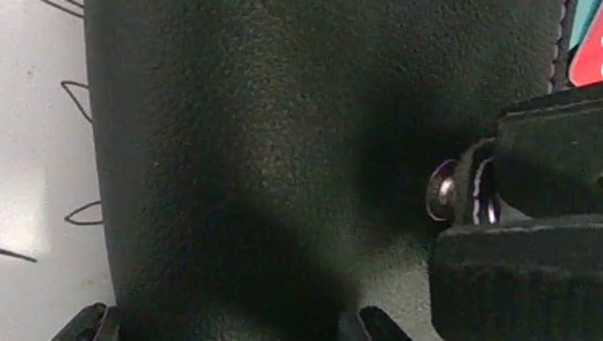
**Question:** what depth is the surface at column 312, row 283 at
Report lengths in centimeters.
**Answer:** approximately 9.0 centimeters

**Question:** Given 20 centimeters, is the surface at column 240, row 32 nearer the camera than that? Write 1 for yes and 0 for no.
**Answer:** 1

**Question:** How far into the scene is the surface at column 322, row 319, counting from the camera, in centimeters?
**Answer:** approximately 9.3 centimeters

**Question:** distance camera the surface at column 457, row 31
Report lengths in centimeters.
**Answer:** approximately 9.4 centimeters

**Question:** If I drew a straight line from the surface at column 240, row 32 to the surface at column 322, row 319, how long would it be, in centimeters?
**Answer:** approximately 4.0 centimeters

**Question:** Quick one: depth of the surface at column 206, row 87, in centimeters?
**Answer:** approximately 7.5 centimeters

